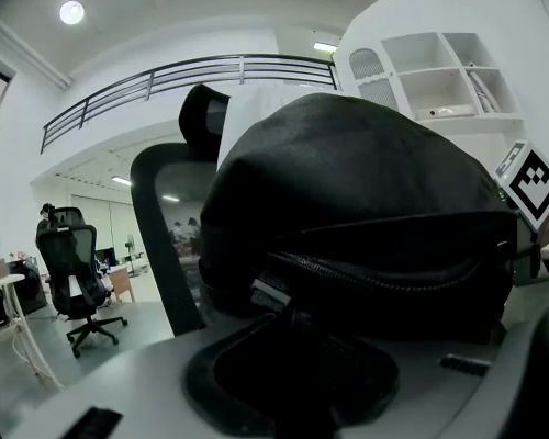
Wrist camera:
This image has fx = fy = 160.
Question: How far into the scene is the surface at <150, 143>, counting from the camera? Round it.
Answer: I'd estimate 2.56 m.

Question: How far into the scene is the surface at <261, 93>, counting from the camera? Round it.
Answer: I'd estimate 0.26 m.

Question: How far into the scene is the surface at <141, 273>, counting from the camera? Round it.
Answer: I'd estimate 4.35 m.

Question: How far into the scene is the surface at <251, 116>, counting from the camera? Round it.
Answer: I'd estimate 0.24 m.

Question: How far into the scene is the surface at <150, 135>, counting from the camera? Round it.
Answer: I'd estimate 2.22 m.

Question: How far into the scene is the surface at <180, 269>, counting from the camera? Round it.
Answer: I'd estimate 0.21 m.

